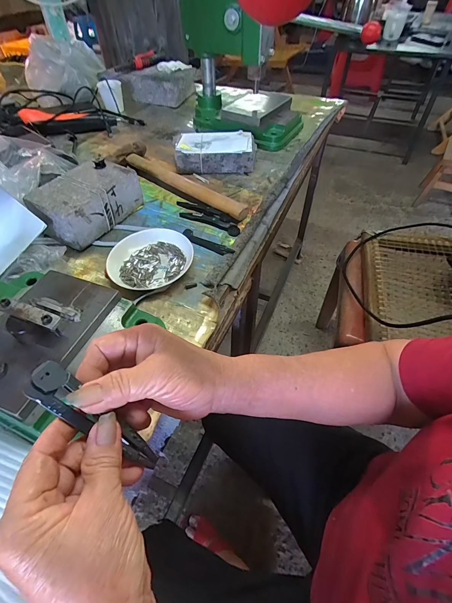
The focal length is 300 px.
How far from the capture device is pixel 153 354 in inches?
8.23

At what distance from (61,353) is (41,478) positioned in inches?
5.95

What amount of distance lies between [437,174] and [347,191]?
0.347 m

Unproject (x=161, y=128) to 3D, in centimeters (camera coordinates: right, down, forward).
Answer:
(-15.0, -40.5, 70.5)

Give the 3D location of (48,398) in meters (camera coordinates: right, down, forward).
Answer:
(-0.110, 0.060, 0.187)

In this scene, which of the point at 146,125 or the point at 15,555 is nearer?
the point at 15,555

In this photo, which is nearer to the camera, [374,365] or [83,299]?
[374,365]

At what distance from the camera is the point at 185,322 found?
370 mm

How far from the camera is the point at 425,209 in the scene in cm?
130.2

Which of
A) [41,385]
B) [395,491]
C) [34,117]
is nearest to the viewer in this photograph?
[41,385]

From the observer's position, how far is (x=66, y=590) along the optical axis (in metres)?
0.135

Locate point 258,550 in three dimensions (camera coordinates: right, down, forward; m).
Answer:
(0.070, 0.532, 0.643)

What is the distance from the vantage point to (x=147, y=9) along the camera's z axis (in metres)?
1.209

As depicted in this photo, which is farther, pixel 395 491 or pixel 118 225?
pixel 118 225

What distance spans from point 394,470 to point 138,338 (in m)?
0.256

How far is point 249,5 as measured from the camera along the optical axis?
117 mm

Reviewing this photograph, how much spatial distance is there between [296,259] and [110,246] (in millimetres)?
857

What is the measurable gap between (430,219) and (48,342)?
151.7cm

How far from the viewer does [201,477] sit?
73.9cm

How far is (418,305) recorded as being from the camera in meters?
0.592

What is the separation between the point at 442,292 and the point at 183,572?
0.642 m

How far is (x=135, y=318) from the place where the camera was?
1.132ft

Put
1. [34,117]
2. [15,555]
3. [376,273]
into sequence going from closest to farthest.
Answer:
[15,555], [376,273], [34,117]
